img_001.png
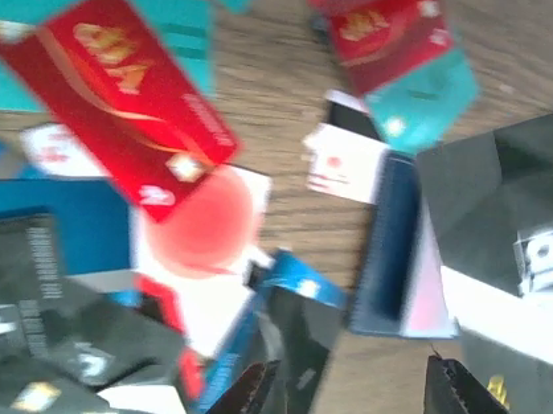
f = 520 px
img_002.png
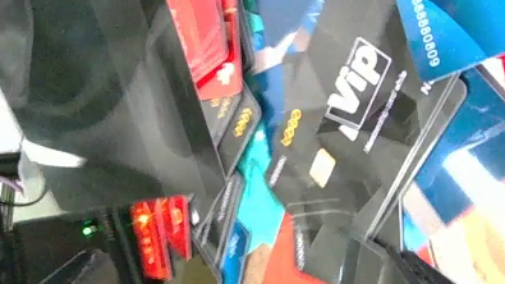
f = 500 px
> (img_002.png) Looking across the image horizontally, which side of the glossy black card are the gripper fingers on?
right
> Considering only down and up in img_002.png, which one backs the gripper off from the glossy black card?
down
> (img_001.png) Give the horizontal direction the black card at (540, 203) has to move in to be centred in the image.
left
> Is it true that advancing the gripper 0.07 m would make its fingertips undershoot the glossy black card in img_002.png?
No
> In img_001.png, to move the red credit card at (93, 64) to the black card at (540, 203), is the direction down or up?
down
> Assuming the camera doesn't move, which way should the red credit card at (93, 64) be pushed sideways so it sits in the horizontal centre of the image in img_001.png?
right
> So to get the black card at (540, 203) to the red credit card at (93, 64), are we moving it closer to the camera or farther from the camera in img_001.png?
farther
